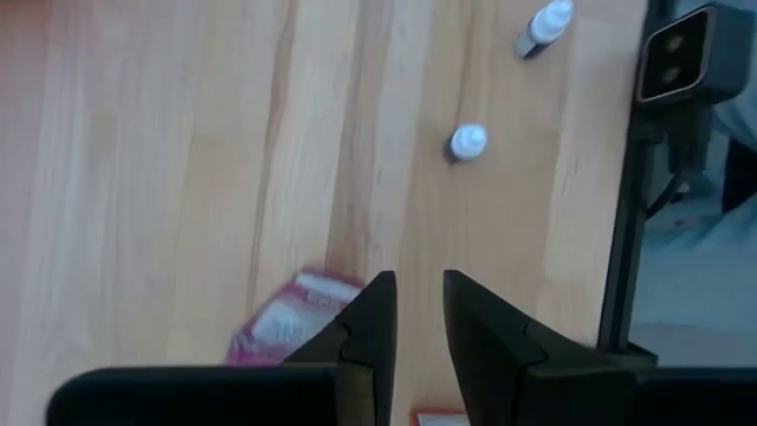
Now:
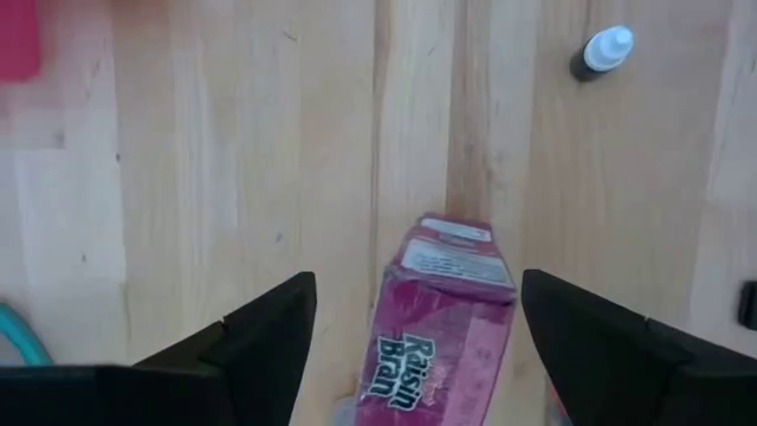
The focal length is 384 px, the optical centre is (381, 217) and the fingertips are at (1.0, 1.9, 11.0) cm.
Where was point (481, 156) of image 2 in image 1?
[362, 218]
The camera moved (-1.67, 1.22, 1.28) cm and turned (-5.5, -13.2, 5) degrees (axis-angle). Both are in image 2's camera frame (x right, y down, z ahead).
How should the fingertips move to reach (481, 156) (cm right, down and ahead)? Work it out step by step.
In image 1: (362, 218)
Lens distortion: small
Without the rotation = (362, 218) rotated by (5.5, 13.2, -5) degrees = (450, 178)
Disparity in x = 450 − 481 = -31 px
Pixels from centre = 450 − 381 = 69 px
Depth = (focal length × move right − pixels from centre × move ahead) / disparity = (384 × (-1.67) − 69 × 1.28) / (-31) = (-641.28 − 88.32) / (-31) = -729.6 / (-31) = 23.5 cm
Right of the camera = (x − centre x) × depth / focal length = (481 − 381) × 23.5 / 384 = 6.1 cm
Down from the camera = (y − centre y) × depth / focal length = (156 − 217) × 23.5 / 384 = -3.7 cm
Offset = (right, down, depth) − fingertips = (6.1, -3.7, 23.5) − (1.0, 1.9, 11.0) = (5.1, -5.6, 12.5) cm
Between the fingers? no
